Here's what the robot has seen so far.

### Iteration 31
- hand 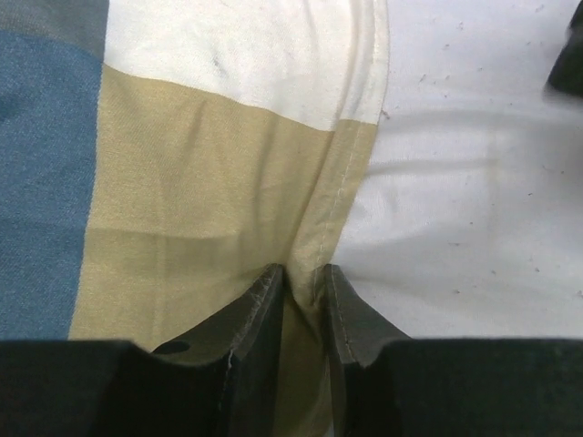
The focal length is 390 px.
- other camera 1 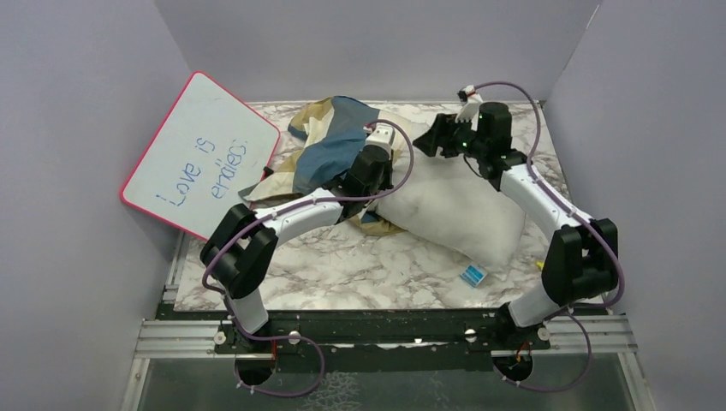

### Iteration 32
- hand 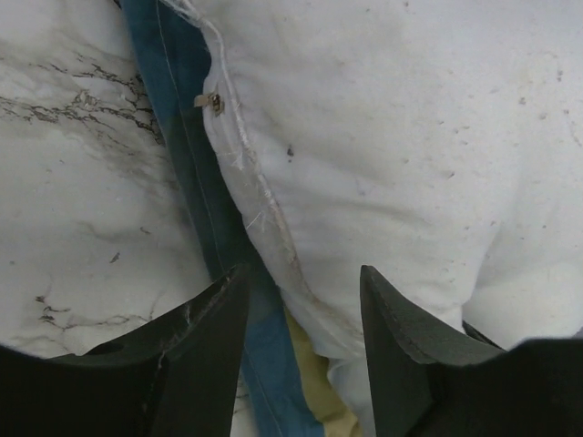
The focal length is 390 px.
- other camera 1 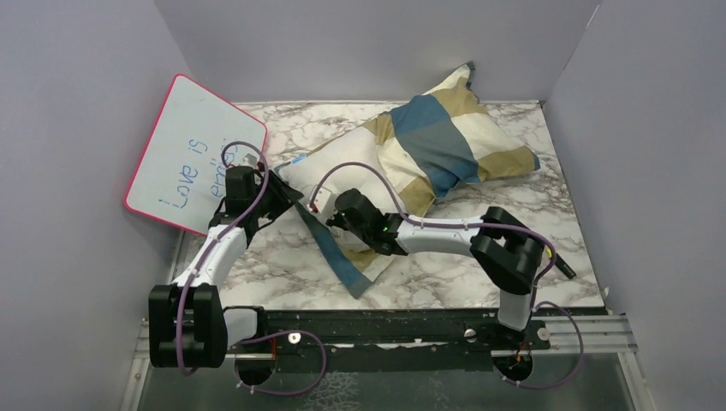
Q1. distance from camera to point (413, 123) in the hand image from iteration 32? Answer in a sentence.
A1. Point (413, 123) in the hand image from iteration 32 is at a depth of 14.6 cm.

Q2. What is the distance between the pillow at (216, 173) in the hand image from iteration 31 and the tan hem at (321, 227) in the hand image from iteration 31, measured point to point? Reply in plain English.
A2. Straight-line distance, the pillow at (216, 173) in the hand image from iteration 31 to the tan hem at (321, 227) in the hand image from iteration 31: 4.1 cm.

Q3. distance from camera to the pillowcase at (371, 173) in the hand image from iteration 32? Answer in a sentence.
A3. By my estimate, the pillowcase at (371, 173) in the hand image from iteration 32 is 14.9 cm from the camera.

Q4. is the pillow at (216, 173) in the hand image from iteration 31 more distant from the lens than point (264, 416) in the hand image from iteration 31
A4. Yes

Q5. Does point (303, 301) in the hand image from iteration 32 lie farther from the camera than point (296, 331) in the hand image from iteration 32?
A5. No

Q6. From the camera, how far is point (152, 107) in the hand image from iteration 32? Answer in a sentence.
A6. Seen from the camera, point (152, 107) in the hand image from iteration 32 lies at a depth of 20.3 cm.

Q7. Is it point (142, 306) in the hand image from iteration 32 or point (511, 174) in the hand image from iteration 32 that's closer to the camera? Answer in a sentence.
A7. Between point (142, 306) in the hand image from iteration 32 and point (511, 174) in the hand image from iteration 32, the one that comes first in depth is point (511, 174) in the hand image from iteration 32.

